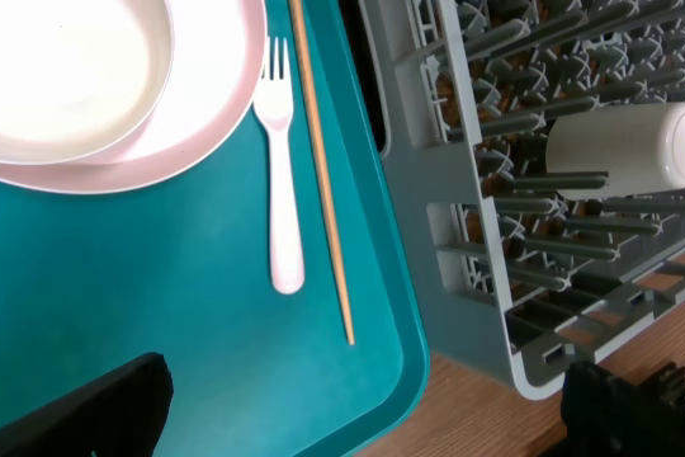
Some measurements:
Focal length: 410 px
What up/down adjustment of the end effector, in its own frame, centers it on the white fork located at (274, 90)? 37 mm up
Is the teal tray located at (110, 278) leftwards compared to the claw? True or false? True
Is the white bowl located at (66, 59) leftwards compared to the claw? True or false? True
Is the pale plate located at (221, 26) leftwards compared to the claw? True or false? True
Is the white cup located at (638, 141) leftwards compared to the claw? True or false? False
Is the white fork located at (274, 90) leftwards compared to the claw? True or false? True
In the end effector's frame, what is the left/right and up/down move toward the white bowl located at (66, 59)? 156 mm left, 59 mm up
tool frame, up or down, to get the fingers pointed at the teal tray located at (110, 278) Down
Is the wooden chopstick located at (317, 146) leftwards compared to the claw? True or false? True
